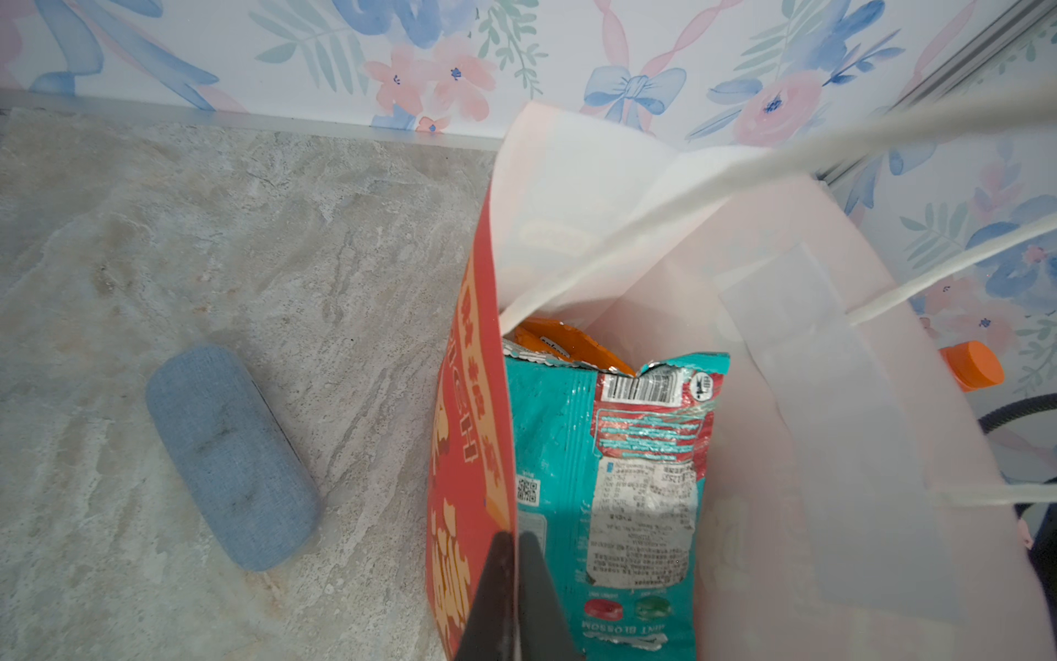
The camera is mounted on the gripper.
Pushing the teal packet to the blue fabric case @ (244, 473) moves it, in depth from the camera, farther
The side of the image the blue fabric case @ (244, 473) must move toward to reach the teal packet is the right.
